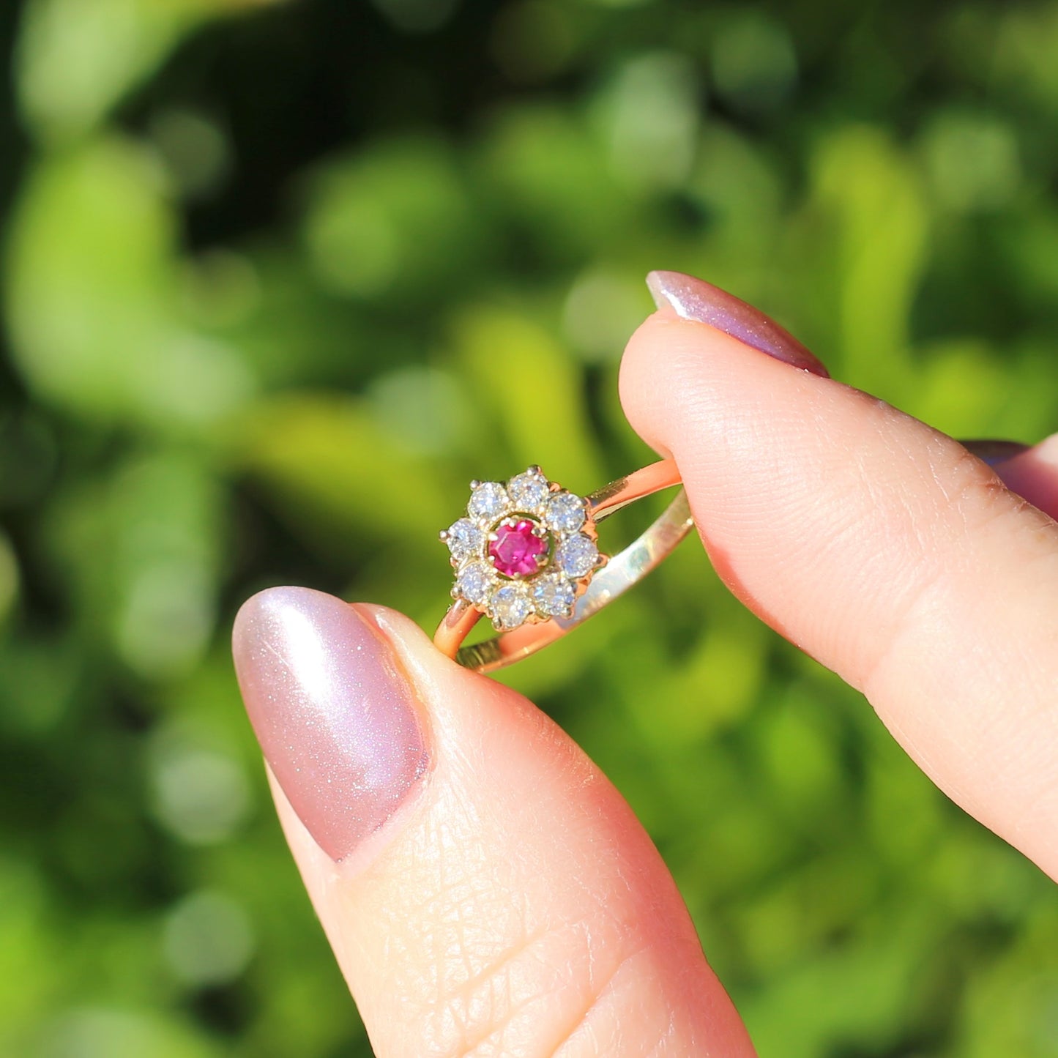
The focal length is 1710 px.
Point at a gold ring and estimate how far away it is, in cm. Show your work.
Location: (546, 561)
Opposite edges: (434, 635), (679, 480)
Apparent size = √((679 - 434)² + (635 - 480)²) = 290 px
True size ≈ 1.7 cm
Distance = focal length × true size / apparent size = 1710 × 1.7 / 290 = 10.0 cm
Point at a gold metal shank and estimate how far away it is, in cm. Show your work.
Location: (599, 584)
Opposite edges: (461, 665), (684, 493)
Apparent size = √((684 - 461)² + (665 - 493)²) = 282 px
True size ≈ 1.8 cm
Distance = focal length × true size / apparent size = 1710 × 1.8 / 282 = 10.9 cm
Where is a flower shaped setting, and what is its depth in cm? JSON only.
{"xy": [522, 549], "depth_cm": 10.2}
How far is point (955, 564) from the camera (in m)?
0.09
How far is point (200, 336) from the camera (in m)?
0.13
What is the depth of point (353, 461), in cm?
12.6
